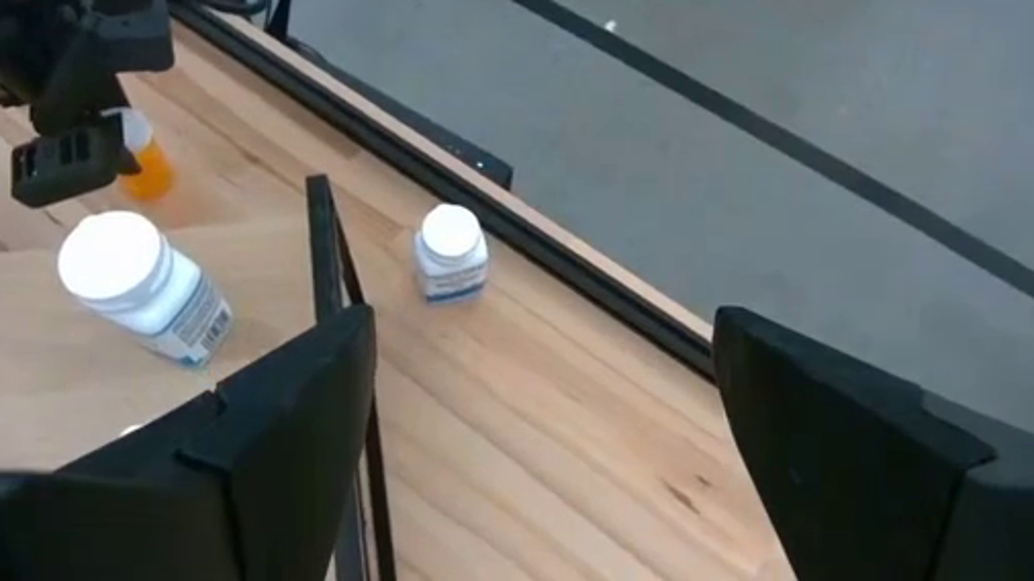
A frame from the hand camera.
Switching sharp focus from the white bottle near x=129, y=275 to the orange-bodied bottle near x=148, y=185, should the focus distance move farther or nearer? farther
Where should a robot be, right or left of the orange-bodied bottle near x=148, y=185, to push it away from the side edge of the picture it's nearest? left
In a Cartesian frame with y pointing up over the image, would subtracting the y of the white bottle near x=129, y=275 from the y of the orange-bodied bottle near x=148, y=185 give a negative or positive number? positive
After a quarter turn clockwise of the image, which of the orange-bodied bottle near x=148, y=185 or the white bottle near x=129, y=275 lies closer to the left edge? the white bottle
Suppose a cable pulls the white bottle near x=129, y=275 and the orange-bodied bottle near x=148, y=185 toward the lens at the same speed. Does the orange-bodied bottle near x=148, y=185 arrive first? no
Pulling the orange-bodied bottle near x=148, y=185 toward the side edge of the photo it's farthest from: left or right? right
